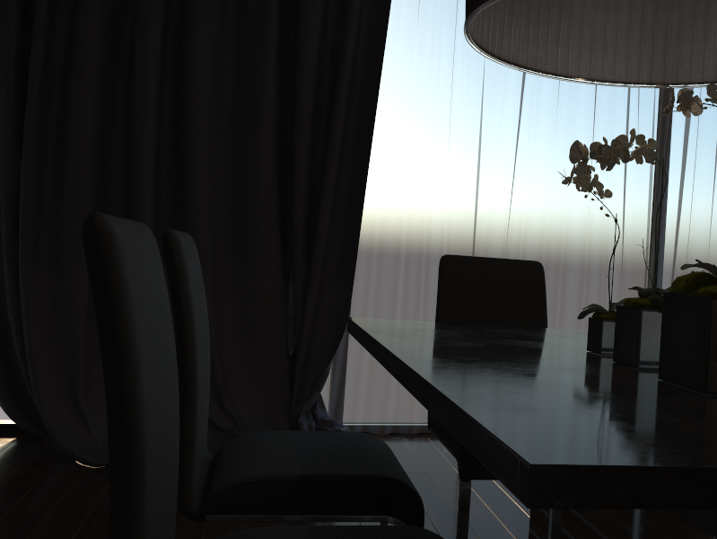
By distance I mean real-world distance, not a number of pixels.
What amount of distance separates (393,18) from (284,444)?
9.65ft

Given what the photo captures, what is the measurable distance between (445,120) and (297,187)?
2.99ft

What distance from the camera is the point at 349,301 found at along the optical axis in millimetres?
3989

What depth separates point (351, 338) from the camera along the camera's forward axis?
13.8 feet

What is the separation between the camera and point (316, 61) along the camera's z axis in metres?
3.90

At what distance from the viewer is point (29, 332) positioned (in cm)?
356

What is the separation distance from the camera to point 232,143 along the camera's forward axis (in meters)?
3.89

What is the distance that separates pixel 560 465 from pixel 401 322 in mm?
1499

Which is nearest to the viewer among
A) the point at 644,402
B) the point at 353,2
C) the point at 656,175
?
the point at 644,402

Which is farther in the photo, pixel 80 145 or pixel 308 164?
pixel 308 164

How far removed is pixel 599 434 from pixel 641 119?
408 cm

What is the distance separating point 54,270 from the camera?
3630mm

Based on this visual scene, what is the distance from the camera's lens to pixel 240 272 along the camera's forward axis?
3.90 metres

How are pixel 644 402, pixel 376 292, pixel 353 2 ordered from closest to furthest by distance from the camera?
pixel 644 402 < pixel 353 2 < pixel 376 292

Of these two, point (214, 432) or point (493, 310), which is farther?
point (214, 432)

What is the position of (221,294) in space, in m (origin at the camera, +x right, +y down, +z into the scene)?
(-0.66, 0.12, 3.89)

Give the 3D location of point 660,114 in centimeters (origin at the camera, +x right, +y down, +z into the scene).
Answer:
(179, -92, 453)

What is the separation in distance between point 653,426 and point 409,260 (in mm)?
3365

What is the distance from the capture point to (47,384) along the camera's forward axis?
3541mm

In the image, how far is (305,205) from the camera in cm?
395

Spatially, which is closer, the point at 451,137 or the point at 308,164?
the point at 308,164

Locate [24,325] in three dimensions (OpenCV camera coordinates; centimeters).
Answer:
(-143, 24, 357)

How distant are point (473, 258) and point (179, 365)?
1.30 metres
